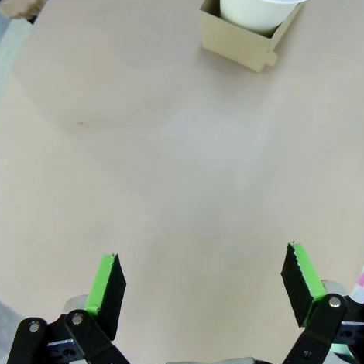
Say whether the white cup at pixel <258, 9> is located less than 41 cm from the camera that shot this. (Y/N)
Y
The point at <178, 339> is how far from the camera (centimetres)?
~34.5 cm
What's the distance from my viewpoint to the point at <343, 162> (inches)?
~12.7 in
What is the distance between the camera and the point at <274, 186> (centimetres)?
~33.3 cm
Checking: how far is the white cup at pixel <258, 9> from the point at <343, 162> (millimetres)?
~223 mm
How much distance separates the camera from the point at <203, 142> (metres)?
~0.342 m
